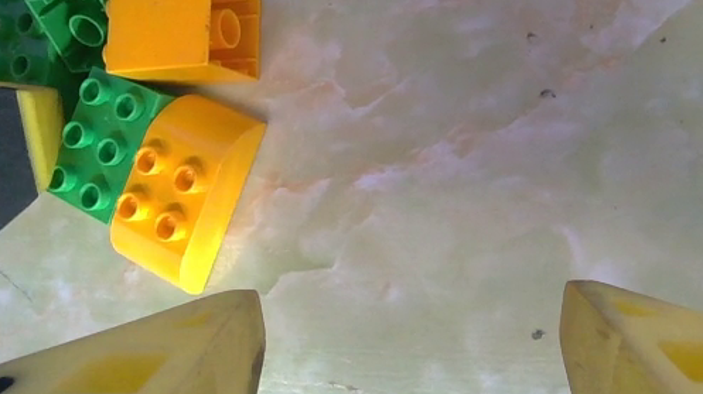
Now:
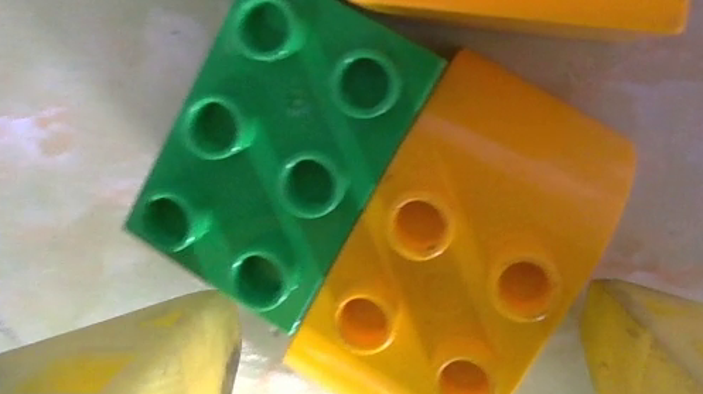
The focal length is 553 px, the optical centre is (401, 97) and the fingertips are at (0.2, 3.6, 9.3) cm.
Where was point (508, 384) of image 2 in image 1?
[191, 225]
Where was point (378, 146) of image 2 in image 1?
[135, 133]
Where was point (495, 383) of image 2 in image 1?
[183, 225]
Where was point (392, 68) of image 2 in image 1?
[137, 99]
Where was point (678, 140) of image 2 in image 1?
[288, 121]
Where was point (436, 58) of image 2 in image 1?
[157, 94]
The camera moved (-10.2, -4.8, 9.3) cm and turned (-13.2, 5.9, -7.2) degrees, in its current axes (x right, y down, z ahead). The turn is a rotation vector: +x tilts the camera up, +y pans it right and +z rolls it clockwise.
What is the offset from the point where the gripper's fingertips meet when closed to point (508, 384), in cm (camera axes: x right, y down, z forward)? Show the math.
In image 1: (191, 225)
Lens distortion: small
Corrected for the turn = (191, 225) rotated by (13.2, -5.9, 7.2) degrees = (121, 67)
Shift in x = 121 − 508 = -387 px
Pixels from centre = 121 − 401 = -280 px
Depth = (focal length × move right − pixels from centre × move ahead) ÷ shift = (553 × (-10.2) − (-280) × 9.3) ÷ (-387) = (-5640.6 − (-2604)) ÷ (-387) = -3036.6 ÷ (-387) = 7.8 cm
Right of the camera = (x − centre x) × depth ÷ focal length = (508 − 401) × 7.8 ÷ 553 = 1.5 cm
Down from the camera = (y − centre y) × depth ÷ focal length = (384 − 97) × 7.8 ÷ 553 = 4.0 cm
From the fingertips = (right, down, depth) − fingertips = (1.5, 4.0, 7.8) − (0.2, 3.6, 9.3) = (1.3, 0.4, -1.5) cm
Between the fingers? yes
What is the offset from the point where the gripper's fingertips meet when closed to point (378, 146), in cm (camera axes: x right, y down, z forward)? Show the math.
In image 1: (135, 133)
Lens distortion: small
Corrected for the turn = (135, 133) rotated by (13.2, -5.9, 7.2) degrees = (60, -37)
Shift in x = 60 − 378 = -318 px
Pixels from centre = 60 − 401 = -341 px
Depth = (focal length × move right − pixels from centre × move ahead) ÷ shift = (553 × (-10.2) − (-341) × 9.3) ÷ (-318) = (-5640.6 − (-3171.3)) ÷ (-318) = -2469.3 ÷ (-318) = 7.8 cm
Right of the camera = (x − centre x) × depth ÷ focal length = (378 − 401) × 7.8 ÷ 553 = -0.3 cm
Down from the camera = (y − centre y) × depth ÷ focal length = (146 − 97) × 7.8 ÷ 553 = 0.7 cm
From the fingertips = (right, down, depth) − fingertips = (-0.3, 0.7, 7.8) − (0.2, 3.6, 9.3) = (-0.5, -2.9, -1.5) cm
Between the fingers? no
